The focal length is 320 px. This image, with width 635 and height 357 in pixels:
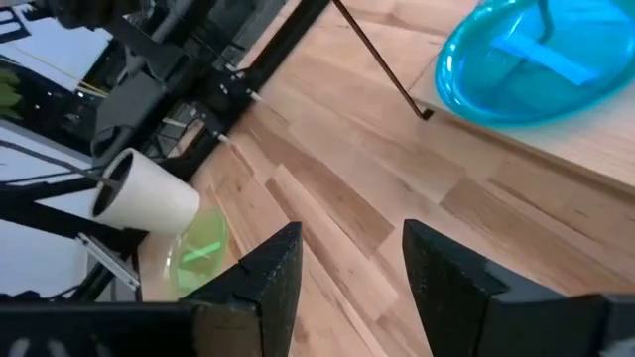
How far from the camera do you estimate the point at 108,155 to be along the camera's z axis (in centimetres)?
91.5

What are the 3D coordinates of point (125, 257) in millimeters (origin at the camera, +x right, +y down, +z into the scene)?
(-421, 166, 679)

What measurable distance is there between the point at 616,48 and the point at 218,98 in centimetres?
59.0

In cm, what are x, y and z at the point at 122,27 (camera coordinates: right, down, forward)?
(-34.0, -25.7, 53.9)

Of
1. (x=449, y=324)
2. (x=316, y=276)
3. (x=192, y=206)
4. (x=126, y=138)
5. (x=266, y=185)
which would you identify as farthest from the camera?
(x=126, y=138)

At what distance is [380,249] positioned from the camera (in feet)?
1.093

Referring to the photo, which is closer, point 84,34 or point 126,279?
point 126,279

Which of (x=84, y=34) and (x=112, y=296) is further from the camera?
(x=84, y=34)

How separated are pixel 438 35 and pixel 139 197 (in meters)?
0.504

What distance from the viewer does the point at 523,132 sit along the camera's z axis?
0.255 m

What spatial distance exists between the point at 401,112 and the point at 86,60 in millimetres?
3323

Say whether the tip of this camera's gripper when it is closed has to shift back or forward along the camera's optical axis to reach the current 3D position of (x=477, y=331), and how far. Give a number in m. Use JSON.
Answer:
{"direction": "back", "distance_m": 0.046}

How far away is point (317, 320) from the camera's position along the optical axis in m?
0.340

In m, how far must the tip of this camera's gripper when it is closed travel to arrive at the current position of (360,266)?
0.242

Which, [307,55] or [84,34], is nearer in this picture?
[307,55]

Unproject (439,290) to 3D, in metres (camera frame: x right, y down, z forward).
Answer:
(0.028, 0.027, 0.079)

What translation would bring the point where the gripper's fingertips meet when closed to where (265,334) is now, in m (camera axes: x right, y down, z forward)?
(-0.022, 0.012, -0.046)

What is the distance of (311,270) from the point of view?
0.376m

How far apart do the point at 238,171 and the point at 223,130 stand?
0.426 ft

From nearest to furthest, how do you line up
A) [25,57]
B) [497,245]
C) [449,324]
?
[449,324] → [497,245] → [25,57]

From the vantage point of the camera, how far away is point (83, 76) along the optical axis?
9.110 ft

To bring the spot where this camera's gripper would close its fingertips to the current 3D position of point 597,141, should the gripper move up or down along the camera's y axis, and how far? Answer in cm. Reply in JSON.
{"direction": "up", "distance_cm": 4.5}

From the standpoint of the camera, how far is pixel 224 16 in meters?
3.476

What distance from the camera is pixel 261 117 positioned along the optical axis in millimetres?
611

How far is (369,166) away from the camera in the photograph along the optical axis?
1.292 ft

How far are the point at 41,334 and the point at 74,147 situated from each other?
3.903 m

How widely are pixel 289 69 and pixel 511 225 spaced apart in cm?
49.4
